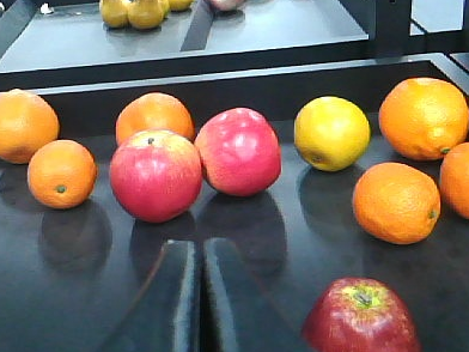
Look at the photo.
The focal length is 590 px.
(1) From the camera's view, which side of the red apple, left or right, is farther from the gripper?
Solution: right
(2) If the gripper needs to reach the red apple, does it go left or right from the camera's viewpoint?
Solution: right
